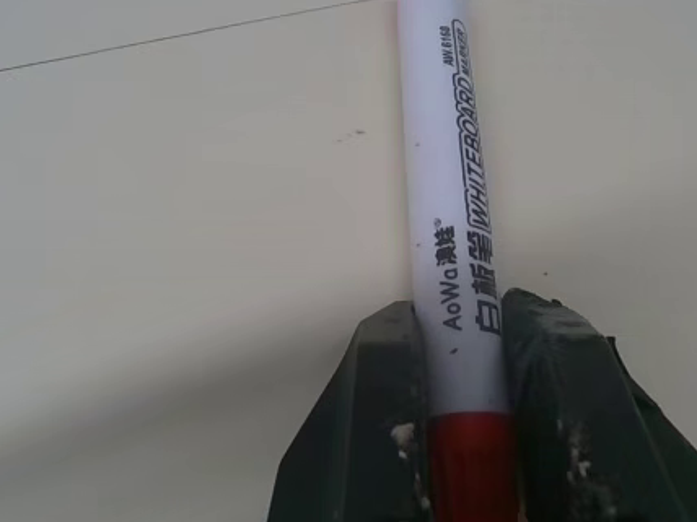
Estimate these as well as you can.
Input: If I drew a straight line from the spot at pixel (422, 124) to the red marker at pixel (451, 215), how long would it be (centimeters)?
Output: 2.0 centimeters
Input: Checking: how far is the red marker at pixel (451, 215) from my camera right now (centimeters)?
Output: 10.1 centimeters
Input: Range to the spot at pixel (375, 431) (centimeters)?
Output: 6.6 centimeters
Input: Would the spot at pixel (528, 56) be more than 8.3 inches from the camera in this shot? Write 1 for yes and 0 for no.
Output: 0
